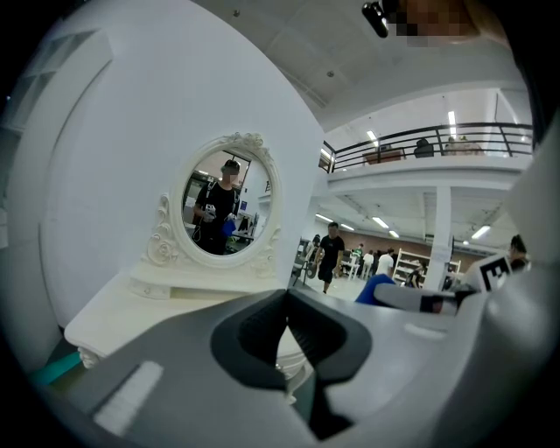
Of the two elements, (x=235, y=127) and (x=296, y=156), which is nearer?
(x=235, y=127)

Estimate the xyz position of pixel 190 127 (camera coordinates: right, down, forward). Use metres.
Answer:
(-0.438, -0.458, 0.458)

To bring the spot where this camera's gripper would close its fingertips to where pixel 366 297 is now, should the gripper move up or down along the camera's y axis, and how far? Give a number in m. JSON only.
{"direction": "down", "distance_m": 0.044}

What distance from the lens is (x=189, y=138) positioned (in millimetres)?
463

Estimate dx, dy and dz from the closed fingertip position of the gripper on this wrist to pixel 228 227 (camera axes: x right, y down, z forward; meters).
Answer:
(-0.288, -0.042, 0.535)

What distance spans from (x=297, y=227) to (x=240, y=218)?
0.37 meters

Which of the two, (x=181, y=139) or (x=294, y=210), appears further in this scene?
(x=294, y=210)

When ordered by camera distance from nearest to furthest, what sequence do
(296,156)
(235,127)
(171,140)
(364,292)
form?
(364,292) → (171,140) → (235,127) → (296,156)

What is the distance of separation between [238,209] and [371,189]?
2.68 meters

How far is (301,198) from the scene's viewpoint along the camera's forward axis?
0.87 metres

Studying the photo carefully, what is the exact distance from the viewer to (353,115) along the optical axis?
295.7 cm

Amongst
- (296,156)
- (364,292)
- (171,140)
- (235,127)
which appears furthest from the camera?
(296,156)

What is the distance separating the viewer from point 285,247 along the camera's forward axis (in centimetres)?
82.0

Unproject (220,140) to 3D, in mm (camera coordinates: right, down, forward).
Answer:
(-300, -398, 525)

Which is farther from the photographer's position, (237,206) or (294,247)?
(294,247)

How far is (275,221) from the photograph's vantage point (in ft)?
2.43

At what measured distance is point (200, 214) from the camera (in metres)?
0.57

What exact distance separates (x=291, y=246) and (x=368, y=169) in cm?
251.5

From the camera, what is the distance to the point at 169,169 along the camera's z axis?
445 mm

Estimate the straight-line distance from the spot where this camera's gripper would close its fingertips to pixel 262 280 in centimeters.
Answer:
67.9

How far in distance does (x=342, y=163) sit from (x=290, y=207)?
3.13 metres

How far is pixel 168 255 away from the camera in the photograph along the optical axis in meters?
0.47

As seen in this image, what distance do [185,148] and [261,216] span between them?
51.1 cm

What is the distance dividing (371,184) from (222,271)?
2.81 metres

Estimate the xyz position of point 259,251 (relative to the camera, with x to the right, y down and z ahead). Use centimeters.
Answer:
(-13.2, 14.6, 70.5)

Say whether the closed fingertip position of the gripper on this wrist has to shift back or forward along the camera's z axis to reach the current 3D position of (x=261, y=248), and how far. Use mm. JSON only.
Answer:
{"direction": "forward", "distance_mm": 600}

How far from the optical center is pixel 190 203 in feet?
1.75
